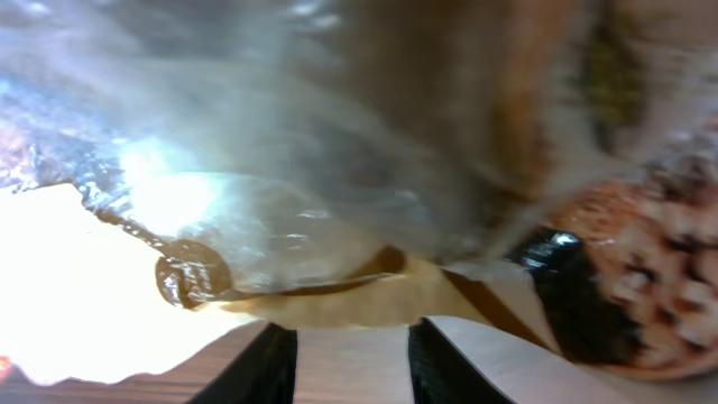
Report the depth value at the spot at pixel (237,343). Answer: About 0.147 metres
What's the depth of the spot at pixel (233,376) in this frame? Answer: About 0.062 metres
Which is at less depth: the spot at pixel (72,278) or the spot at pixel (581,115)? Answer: The spot at pixel (581,115)
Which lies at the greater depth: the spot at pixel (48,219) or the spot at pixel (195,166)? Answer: The spot at pixel (48,219)
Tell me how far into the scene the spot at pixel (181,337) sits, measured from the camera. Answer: About 0.152 metres
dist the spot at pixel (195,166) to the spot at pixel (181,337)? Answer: About 0.082 metres
